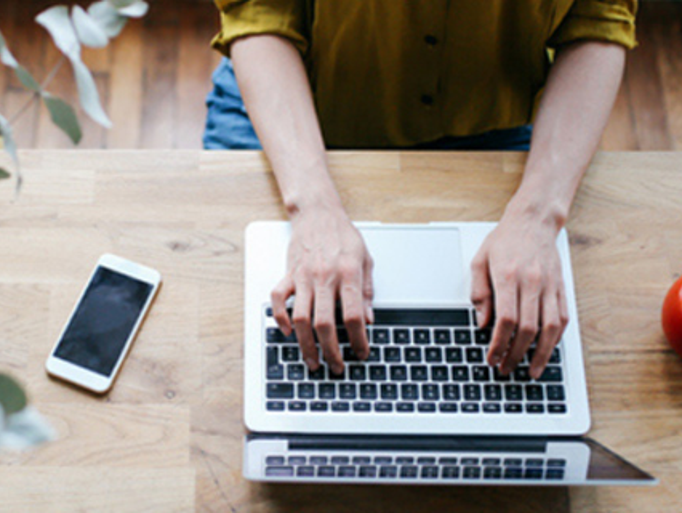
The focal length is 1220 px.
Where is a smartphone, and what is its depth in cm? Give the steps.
Pixel: (103, 323)
Endpoints: (72, 382), (136, 263)
Apparent span = sqrt((136 - 72)**2 + (382 - 263)**2) = 135 px
Physical span ~ 12.4 cm
Depth = focal length * physical span / apparent span = 1220 * 12.4 / 135 = 112.1 cm
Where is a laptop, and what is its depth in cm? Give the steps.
Pixel: (413, 382)
Endpoints: (247, 340), (657, 481)
Apparent span = sqrt((657 - 247)**2 + (481 - 340)**2) = 434 px
Physical span ~ 38.1 cm
Depth = focal length * physical span / apparent span = 1220 * 38.1 / 434 = 107.1 cm
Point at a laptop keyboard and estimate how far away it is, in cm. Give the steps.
Pixel: (412, 372)
Endpoints: (268, 369), (562, 375)
Apparent span = sqrt((562 - 268)**2 + (375 - 369)**2) = 294 px
Physical span ~ 26.1 cm
Depth = focal length * physical span / apparent span = 1220 * 26.1 / 294 = 108.3 cm
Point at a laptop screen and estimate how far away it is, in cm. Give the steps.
Pixel: (439, 459)
Endpoints: (247, 456), (657, 481)
Apparent span = sqrt((657 - 247)**2 + (481 - 456)**2) = 411 px
Physical span ~ 34.8 cm
Depth = focal length * physical span / apparent span = 1220 * 34.8 / 411 = 103.3 cm
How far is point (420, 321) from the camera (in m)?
1.108
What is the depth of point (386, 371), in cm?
108.7
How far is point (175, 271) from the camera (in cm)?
116.0
